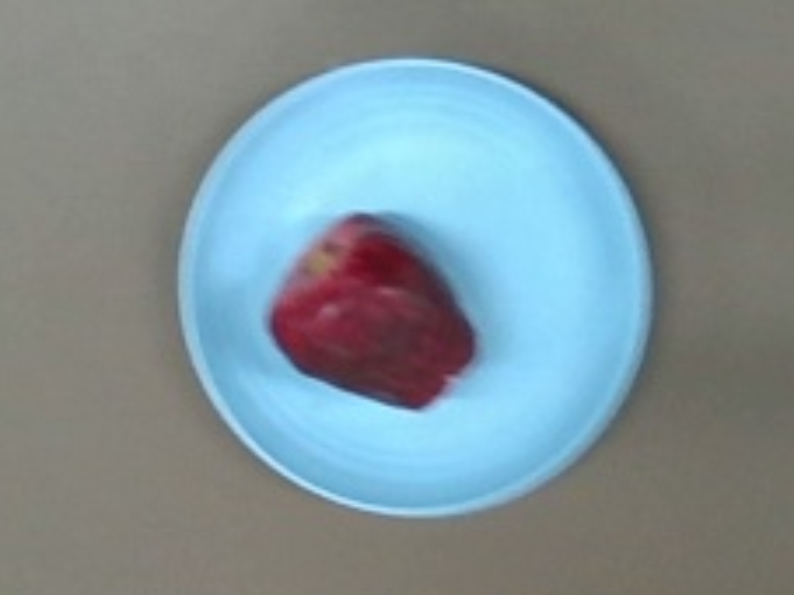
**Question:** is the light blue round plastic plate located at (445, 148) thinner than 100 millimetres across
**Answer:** No

